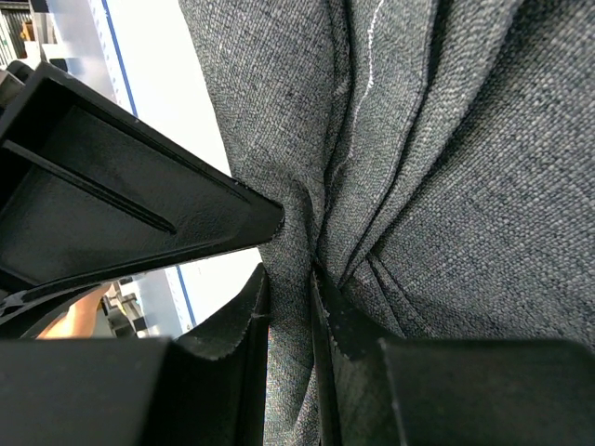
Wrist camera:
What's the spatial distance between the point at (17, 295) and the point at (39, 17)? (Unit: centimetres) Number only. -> 88.2
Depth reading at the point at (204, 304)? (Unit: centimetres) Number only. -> 34.3
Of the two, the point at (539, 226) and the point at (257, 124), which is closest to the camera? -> point at (539, 226)
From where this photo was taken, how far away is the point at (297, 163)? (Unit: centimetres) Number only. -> 12.0
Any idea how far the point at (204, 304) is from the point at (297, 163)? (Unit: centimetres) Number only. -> 25.8
